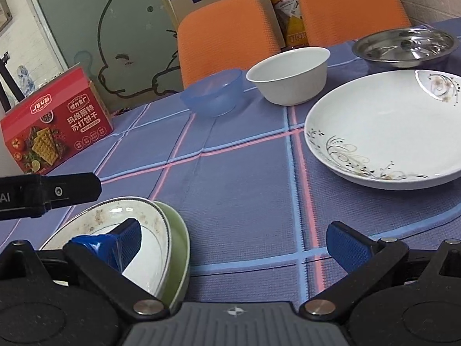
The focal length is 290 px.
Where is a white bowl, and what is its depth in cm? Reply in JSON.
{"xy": [290, 77], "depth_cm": 32.0}
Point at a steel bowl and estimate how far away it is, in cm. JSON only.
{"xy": [412, 47], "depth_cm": 32.0}
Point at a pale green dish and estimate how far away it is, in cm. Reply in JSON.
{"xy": [177, 281], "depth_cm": 16.8}
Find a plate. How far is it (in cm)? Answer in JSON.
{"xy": [401, 129], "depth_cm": 23.8}
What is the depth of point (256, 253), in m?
0.193
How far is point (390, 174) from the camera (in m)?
0.198
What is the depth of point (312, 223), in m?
0.198
